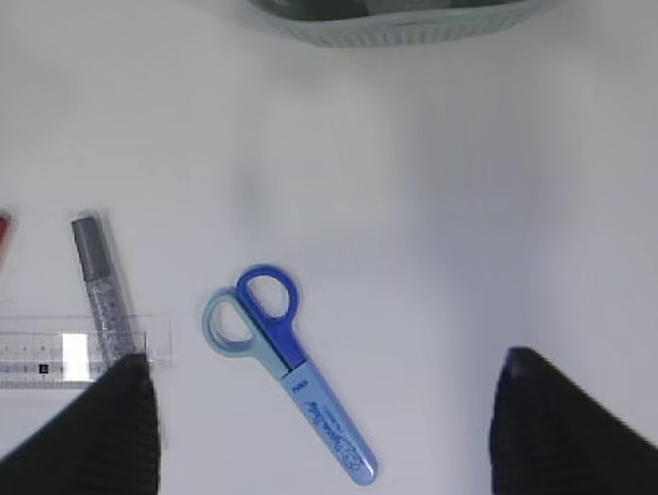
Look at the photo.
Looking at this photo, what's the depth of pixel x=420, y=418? 0.370m
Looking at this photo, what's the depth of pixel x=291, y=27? 0.282m
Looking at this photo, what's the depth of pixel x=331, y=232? 0.372m
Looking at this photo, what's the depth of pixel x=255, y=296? 0.378m
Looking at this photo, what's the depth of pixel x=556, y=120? 0.355m
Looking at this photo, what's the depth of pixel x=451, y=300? 0.366m
